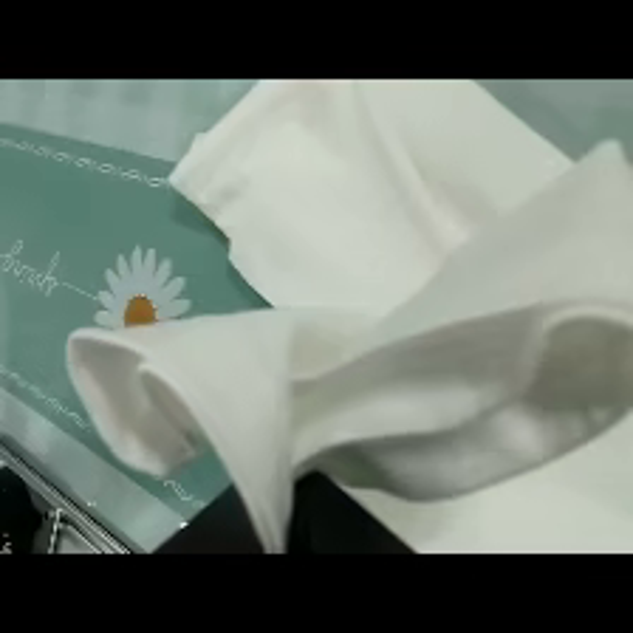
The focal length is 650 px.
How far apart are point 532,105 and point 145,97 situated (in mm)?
334

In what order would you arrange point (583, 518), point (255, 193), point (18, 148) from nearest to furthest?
point (583, 518), point (255, 193), point (18, 148)

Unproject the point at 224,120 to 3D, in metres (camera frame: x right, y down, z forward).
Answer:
(-0.038, -0.177, 0.495)

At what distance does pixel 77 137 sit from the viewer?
0.62 m

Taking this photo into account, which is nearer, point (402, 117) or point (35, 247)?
point (402, 117)

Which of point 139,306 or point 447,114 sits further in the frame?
point 139,306

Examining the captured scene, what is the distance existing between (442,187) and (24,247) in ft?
1.49

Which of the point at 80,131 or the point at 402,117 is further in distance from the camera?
the point at 80,131

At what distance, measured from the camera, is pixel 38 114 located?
2.156 feet

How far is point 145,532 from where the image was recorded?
1.818ft

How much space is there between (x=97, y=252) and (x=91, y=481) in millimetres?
211

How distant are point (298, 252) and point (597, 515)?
0.809ft

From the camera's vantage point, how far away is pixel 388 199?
16.41 inches

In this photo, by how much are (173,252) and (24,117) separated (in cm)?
27.3

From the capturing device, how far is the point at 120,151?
58.1 centimetres

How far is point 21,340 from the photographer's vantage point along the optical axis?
668 mm

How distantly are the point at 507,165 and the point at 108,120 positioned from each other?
37.4cm

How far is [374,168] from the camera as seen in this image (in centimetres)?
42.3

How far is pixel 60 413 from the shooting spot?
62.5cm

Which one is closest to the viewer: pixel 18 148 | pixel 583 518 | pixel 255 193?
pixel 583 518

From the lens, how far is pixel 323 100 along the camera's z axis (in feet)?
1.47

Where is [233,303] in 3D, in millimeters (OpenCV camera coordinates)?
(-32, -37, 497)

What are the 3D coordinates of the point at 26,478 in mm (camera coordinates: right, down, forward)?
(-244, 126, 639)
